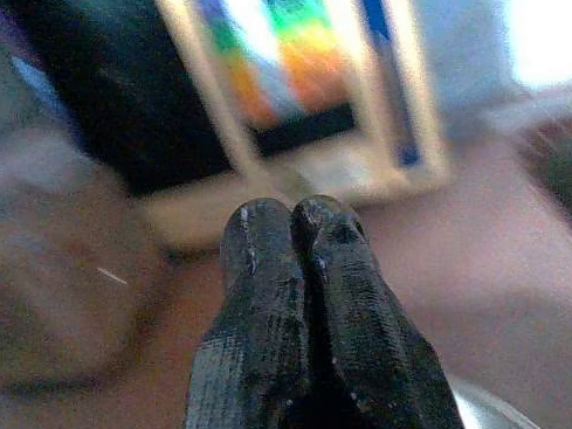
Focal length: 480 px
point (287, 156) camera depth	30.7 cm
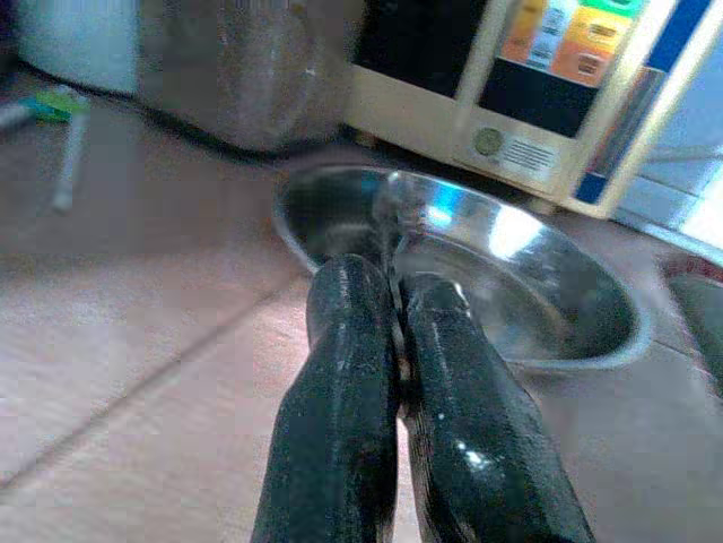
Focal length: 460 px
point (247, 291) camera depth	18.1 cm
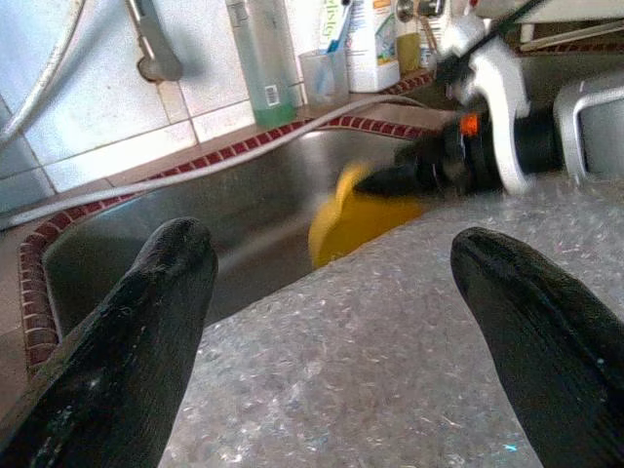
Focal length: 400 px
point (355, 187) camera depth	31.6 cm
